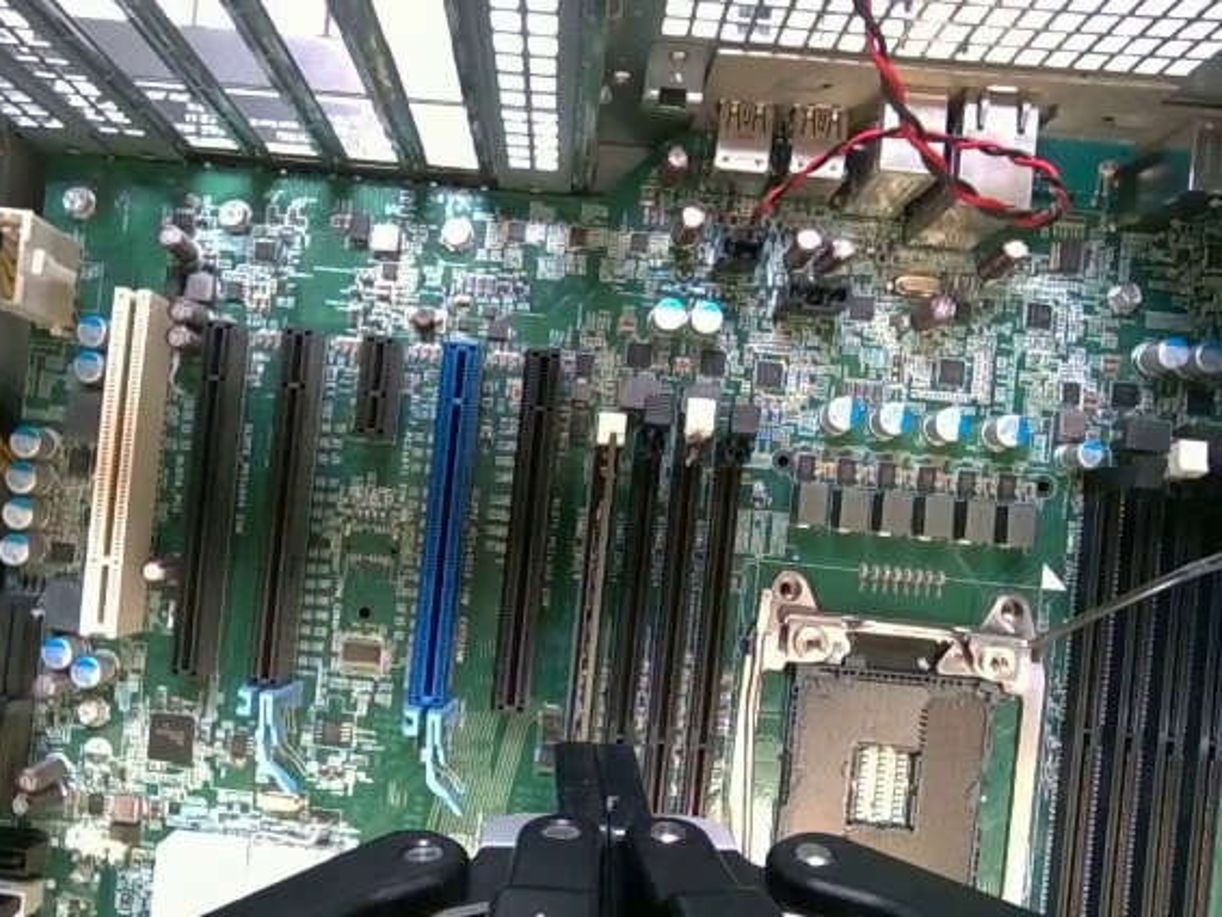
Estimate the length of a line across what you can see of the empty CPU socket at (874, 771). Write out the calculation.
Real span ≈ 4.9 cm
Opposite edges: (789, 762), (981, 783)
Span in pixels = √((981 - 789)² + (783 - 762)²) = 193 px
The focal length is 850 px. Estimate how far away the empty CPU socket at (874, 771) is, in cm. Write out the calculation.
Distance from the camera = focal length × real span / span in pixels = 850 × 4.9 / 193 = 21.6 cm
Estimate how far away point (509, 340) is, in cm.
21.9
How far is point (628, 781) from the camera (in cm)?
13.9
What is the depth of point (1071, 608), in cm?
21.4
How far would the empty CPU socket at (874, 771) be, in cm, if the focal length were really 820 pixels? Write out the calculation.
Distance from the camera = focal length × real span / span in pixels = 820 × 4.9 / 193 = 20.8 cm
